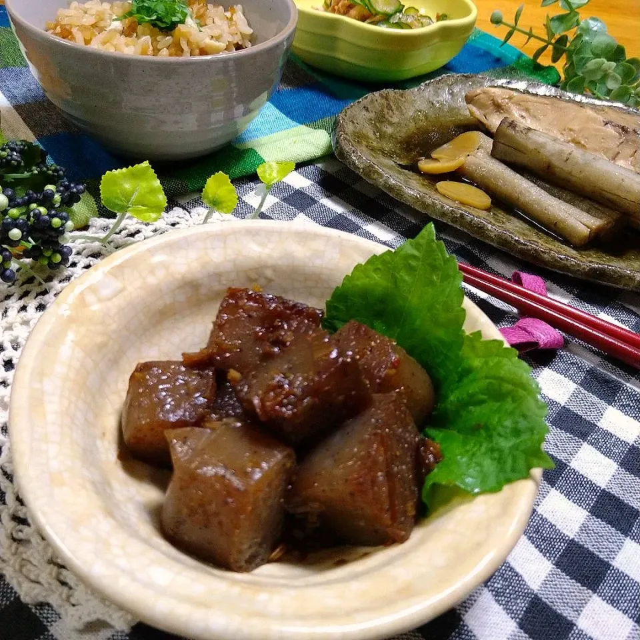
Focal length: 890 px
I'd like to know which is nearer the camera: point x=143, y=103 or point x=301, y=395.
point x=301, y=395

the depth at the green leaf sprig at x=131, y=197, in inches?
about 12.7 in

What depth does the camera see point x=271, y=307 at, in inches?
about 10.6 in

